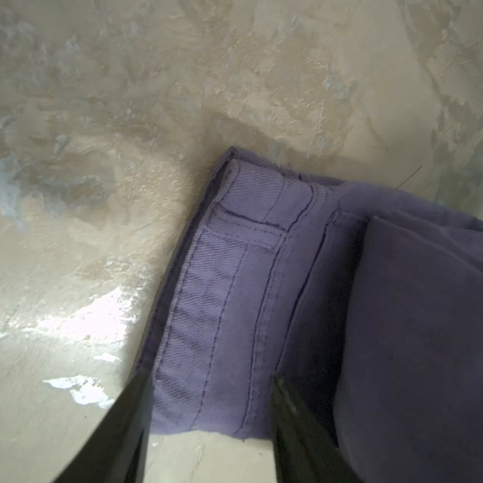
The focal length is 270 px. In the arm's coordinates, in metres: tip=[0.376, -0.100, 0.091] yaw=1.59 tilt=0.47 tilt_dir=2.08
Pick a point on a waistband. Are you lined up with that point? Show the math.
Waistband: at (215, 312)
Going straight down, the gripper lands at: (166, 300)
Offset right in the picture ~ 0.029 m
Offset up in the picture ~ -0.012 m
Picture right, in the arm's axes = (cos(yaw), sin(yaw)) = (cos(1.59), sin(1.59)) = (-0.019, 1.000)
Picture up, in the arm's axes = (-sin(yaw), cos(yaw)) = (-1.000, -0.019)
Move = offset right * picture right + offset up * picture up = 0.029 * (-0.019, 1.000) + (-0.012) * (-1.000, -0.019) = (0.011, 0.029) m
Goal = tip + move = (0.376, -0.100) + (0.011, 0.029) = (0.387, -0.071) m
Distance to move = sqrt(0.011**2 + 0.029**2) = 0.031 m
Lined up (within 0.02 m)? 0.031 >= 0.02, so no
